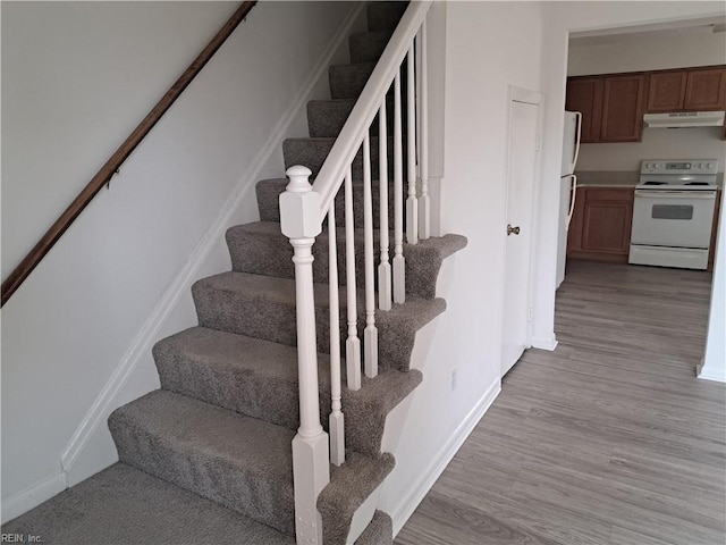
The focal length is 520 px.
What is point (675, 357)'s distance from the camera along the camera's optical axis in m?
3.65

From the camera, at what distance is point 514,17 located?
9.23 ft

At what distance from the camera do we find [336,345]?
1562 mm

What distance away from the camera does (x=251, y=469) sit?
1736 mm

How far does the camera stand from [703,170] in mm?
6168

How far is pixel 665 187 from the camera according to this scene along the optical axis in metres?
5.96

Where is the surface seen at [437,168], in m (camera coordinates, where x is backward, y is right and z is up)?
(-2.13, 0.31, 0.43)

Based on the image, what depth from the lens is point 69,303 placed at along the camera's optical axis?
6.50ft

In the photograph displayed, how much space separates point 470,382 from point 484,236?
0.77 metres

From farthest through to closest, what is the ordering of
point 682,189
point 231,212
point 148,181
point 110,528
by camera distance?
point 682,189, point 231,212, point 148,181, point 110,528

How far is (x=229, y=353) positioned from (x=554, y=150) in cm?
267

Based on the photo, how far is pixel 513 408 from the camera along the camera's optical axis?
3.00m

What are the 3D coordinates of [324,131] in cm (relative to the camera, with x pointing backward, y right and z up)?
(-304, -22, 83)

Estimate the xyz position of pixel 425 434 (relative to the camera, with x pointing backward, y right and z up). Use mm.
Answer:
(-2244, 273, -702)

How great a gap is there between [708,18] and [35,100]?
3.56m

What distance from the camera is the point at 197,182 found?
97.8 inches

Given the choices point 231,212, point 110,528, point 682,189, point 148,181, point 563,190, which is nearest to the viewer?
point 110,528

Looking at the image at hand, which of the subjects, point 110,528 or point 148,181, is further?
point 148,181

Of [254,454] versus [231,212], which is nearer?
[254,454]

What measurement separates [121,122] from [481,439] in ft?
7.41

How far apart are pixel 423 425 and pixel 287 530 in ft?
2.38

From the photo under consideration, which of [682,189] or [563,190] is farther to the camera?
[682,189]

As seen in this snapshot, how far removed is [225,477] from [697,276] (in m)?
5.72
